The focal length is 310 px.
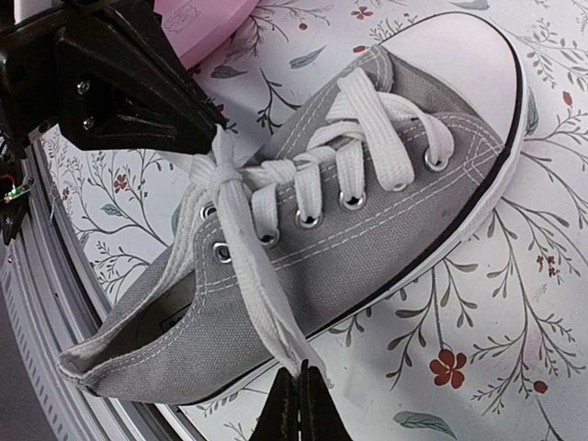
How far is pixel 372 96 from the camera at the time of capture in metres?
0.096

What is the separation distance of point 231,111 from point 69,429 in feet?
0.983

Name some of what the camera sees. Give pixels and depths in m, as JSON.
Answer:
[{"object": "pink plate", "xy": [197, 18], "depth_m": 0.230}]

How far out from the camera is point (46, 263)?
236 millimetres

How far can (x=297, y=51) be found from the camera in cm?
18.6

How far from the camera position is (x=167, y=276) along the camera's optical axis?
4.49 inches

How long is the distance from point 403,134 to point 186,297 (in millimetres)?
100

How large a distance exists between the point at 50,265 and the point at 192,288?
8.93 inches

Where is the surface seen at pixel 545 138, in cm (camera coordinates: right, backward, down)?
(12.8, -12.1, -4.1)

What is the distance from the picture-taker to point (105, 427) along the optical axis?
170mm

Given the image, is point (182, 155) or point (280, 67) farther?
point (280, 67)

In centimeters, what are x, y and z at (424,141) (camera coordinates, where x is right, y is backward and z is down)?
(4.4, -9.7, -2.6)

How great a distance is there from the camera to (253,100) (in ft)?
0.616

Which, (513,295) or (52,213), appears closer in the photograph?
(513,295)

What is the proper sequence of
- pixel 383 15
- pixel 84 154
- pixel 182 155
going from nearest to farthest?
pixel 182 155, pixel 383 15, pixel 84 154

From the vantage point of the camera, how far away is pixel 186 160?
13.7cm

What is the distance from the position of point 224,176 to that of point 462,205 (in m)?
0.086

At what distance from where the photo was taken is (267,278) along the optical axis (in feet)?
0.303
